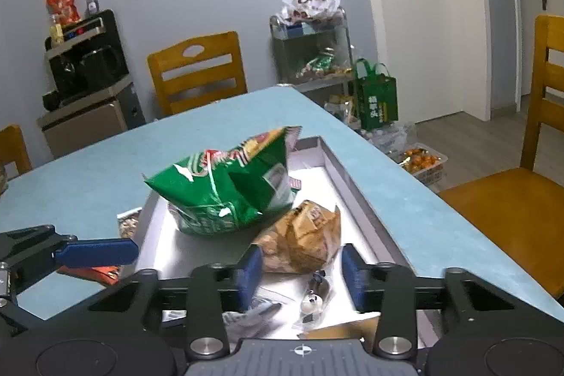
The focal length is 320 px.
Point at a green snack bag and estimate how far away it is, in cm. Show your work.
Pixel: (227, 190)
Edges: (221, 150), (243, 227)
Size in pixels = sqrt((243 - 221)**2 + (227 - 150)**2) = 80 px
Real size ~ 6.4 cm
Distance from the camera = focal length * real size / size in pixels = 320 * 6.4 / 80 = 25.6 cm
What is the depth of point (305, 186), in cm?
33.9
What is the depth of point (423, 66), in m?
2.02
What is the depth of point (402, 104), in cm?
210.4
